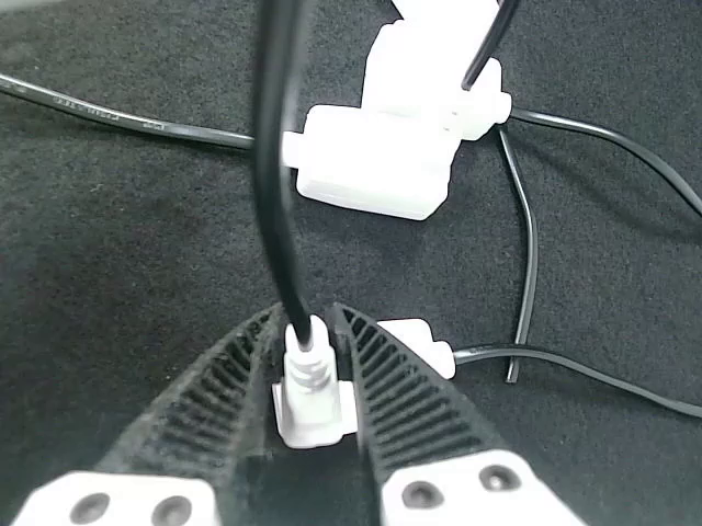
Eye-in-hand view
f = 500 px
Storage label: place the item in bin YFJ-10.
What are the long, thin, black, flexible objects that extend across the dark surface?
They appear to be electrical cables.
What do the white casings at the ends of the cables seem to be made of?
They appear to be made of plastic.
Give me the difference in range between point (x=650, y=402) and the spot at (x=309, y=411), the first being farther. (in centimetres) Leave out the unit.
6.3
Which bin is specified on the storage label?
YFJ-10
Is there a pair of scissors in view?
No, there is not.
